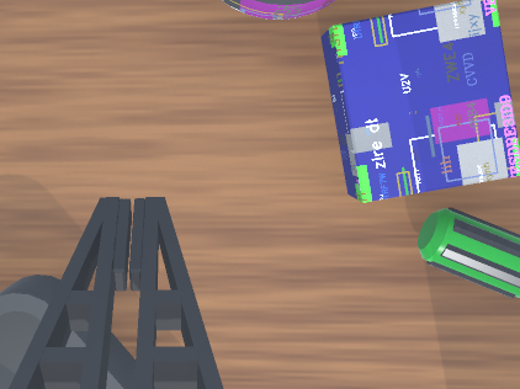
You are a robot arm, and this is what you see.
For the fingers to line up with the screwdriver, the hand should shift 0.125 metres to the right.
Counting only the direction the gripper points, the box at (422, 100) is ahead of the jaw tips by 0.089 metres.
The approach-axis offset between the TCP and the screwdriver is 0.060 metres.
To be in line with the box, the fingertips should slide 0.096 metres to the right.
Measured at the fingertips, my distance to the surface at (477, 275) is 0.163 metres.
